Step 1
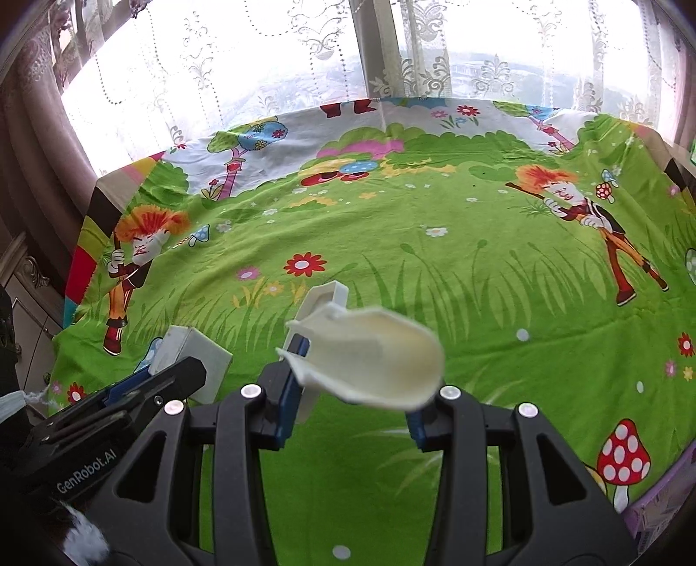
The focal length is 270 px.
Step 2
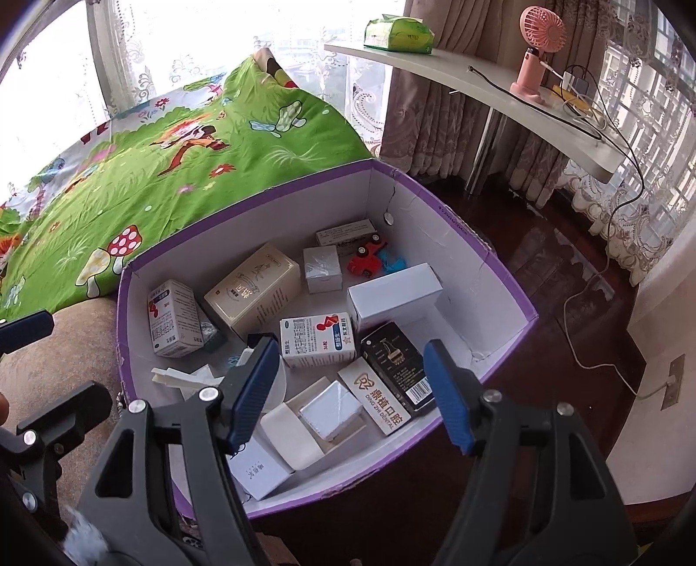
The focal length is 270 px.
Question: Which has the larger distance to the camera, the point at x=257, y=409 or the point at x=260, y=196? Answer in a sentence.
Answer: It would be the point at x=260, y=196.

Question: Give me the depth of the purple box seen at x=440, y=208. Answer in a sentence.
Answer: The camera is 248 millimetres from the purple box seen at x=440, y=208.

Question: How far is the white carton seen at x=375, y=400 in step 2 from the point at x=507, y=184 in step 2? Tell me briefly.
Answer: Looks like 1447 millimetres.

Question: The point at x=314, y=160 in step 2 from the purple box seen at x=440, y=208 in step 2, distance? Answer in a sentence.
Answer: It comes to 160 millimetres.

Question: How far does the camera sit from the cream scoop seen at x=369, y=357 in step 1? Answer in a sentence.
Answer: The cream scoop seen at x=369, y=357 in step 1 sits about 93 millimetres away.

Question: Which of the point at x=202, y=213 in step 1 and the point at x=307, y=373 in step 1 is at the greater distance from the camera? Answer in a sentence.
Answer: It's the point at x=202, y=213 in step 1.

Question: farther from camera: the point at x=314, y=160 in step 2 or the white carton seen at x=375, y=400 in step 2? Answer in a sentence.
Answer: The point at x=314, y=160 in step 2 is the farther one.

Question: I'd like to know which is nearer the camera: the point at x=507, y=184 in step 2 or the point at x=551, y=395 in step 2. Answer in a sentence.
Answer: It's the point at x=551, y=395 in step 2.

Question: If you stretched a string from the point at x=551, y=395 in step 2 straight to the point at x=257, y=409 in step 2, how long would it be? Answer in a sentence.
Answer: I get 1141 millimetres.

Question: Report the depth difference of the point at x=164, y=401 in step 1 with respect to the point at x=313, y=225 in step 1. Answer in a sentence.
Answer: Depth difference is -188 millimetres.

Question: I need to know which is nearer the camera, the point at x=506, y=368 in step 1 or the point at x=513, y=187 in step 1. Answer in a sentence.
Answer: It's the point at x=506, y=368 in step 1.

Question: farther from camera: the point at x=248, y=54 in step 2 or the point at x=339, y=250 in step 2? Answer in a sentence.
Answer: That's the point at x=248, y=54 in step 2.

